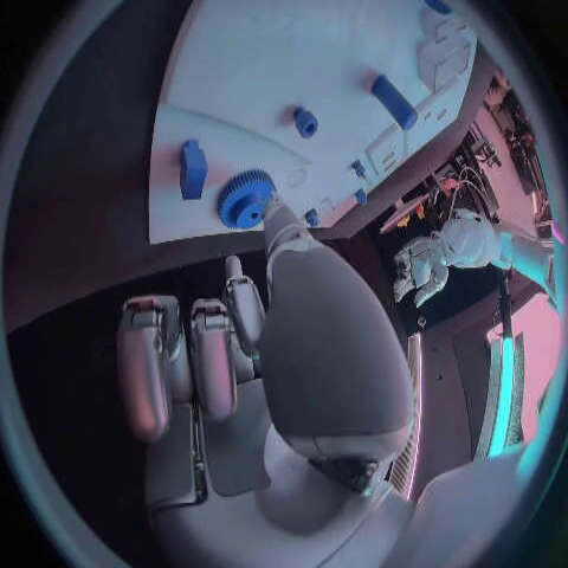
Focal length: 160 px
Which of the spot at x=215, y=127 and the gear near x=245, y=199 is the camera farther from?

gear near x=245, y=199

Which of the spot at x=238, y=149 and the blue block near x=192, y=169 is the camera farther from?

spot at x=238, y=149

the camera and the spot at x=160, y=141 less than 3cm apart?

No

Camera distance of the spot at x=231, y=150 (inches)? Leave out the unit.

3.9

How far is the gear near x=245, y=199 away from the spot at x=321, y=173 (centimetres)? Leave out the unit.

10.7

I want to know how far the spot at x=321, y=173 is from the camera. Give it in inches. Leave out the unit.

7.1

